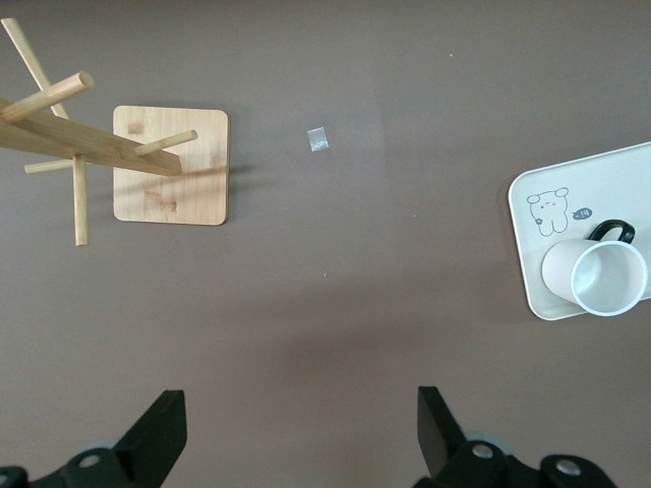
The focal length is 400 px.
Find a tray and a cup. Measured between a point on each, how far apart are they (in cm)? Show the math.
Tray: pixel (539, 203), depth ≈ 55.7 cm
Cup: pixel (605, 278), depth ≈ 56.3 cm
Offset across the image ≈ 14.5 cm
Depth offset = 56.3 - 55.7 = 0.6 cm
Distance = √(offset across the image² + depth offset²) = √(14.5² + 0.6²) = 14.5 cm
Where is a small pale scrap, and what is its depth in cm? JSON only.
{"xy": [317, 140], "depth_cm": 55.1}
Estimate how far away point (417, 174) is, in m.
0.555
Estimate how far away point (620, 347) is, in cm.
57.6
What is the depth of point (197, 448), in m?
0.593
